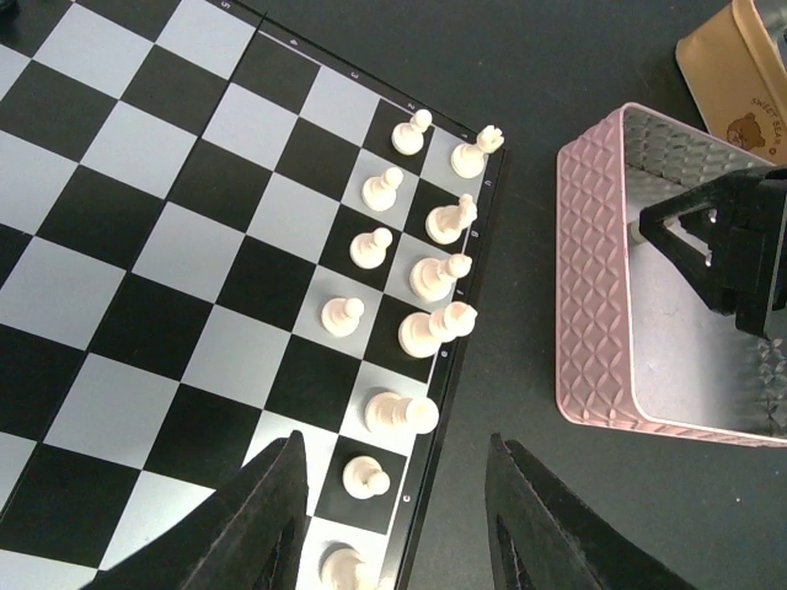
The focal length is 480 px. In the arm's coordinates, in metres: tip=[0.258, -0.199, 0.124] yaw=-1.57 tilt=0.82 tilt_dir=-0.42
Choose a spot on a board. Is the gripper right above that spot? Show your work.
Board: pixel (189, 150)
Spot straight below the gripper: (294, 451)
Gap right in the image ≈ -0.052 m
Gap up in the image ≈ 0.116 m
Image right, in the arm's axes = (cos(yaw), sin(yaw)) = (cos(-1.57), sin(-1.57)) = (0.001, -1.000)
Image up, in the arm's axes = (-sin(yaw), cos(yaw)) = (1.000, 0.001)
Move = gap right · image right + gap up · image up = -0.052 · (0.001, -1.000) + 0.116 · (1.000, 0.001) = (0.116, 0.052) m
Target = tip + move = (0.258, -0.199) + (0.116, 0.052) = (0.374, -0.147) m
Length of the move = √(0.116² + 0.052²) = 0.127 m
Lined up (within 0.02 m)? 0.127 ≥ 0.02, so no
